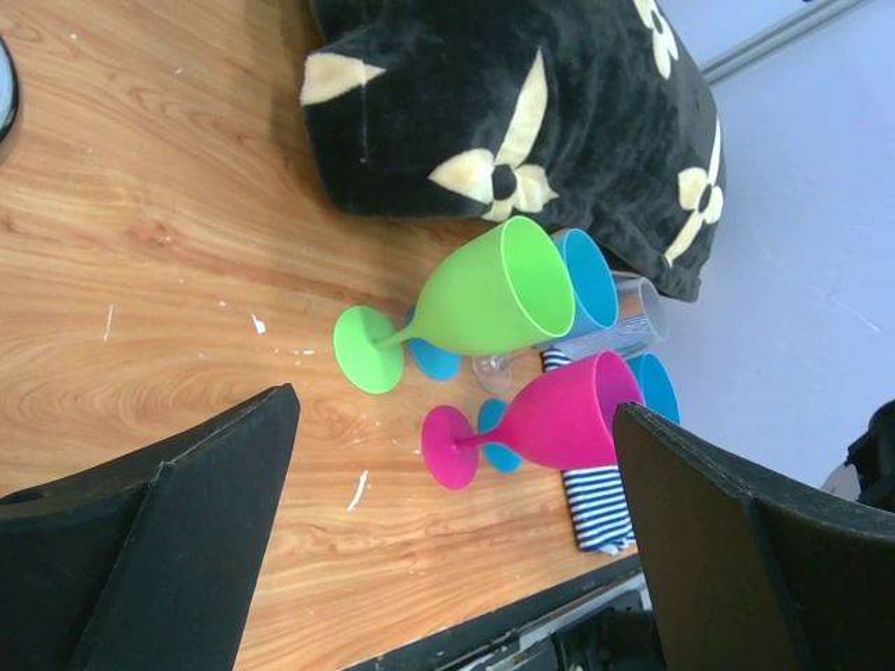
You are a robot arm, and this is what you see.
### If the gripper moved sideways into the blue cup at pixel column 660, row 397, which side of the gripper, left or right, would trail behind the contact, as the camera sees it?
Left.

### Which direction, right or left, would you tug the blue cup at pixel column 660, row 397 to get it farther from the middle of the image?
Right.

